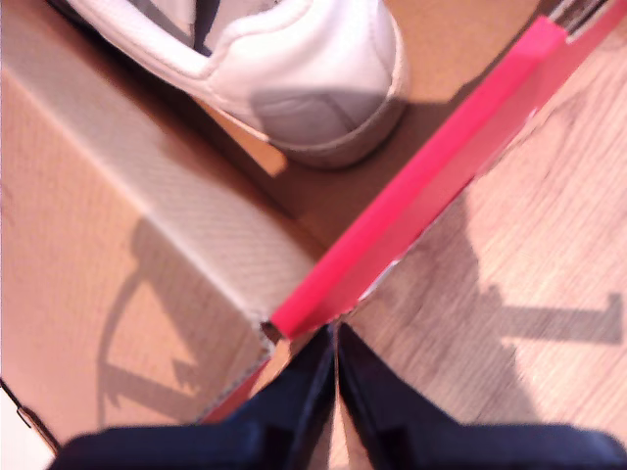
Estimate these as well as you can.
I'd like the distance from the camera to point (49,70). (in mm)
129 mm
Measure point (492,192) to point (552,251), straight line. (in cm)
3.4 cm
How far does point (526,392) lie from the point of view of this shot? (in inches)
7.2 in
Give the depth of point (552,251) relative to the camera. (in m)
0.183 m
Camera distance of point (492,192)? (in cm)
19.0 cm
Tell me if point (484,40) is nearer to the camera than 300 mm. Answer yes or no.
Yes
